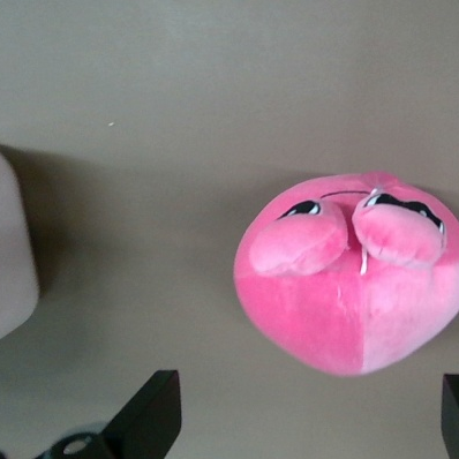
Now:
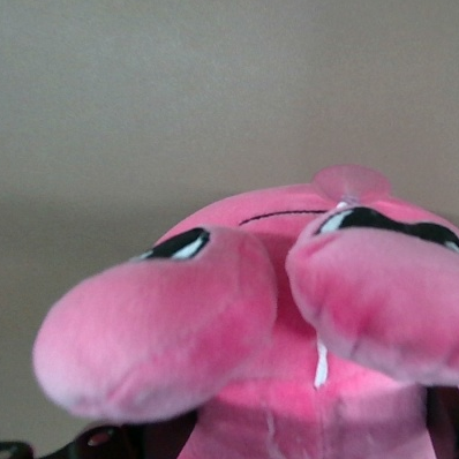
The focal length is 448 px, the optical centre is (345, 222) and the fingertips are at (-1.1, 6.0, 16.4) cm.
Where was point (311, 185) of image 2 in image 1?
[357, 176]
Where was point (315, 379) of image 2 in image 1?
[360, 271]
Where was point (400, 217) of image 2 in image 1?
[403, 198]
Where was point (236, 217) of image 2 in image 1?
[318, 193]
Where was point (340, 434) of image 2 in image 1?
[371, 298]
